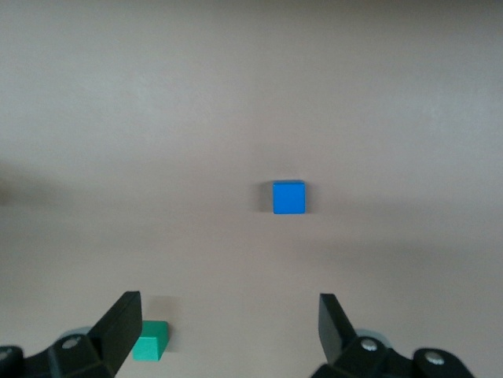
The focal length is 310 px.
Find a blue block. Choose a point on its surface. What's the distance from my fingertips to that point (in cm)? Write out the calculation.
Where the fingertips would meet: at (233, 301), depth: about 16.4 cm
Blue block: at (288, 193), depth: about 47.9 cm
Ahead = object depth - fingertip depth = 47.9 - 16.4 = 31.5 cm
Right of the fingertips: about 6.6 cm
Down from the fingertips: about -5.5 cm
Total distance = sqrt(ahead^2 + right^2 + down^2) = sqrt(31.5^2 + 6.6^2 + (-5.5)^2) = 32.7 cm
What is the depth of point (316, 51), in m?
0.486
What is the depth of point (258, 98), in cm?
50.3
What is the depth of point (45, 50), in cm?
50.6
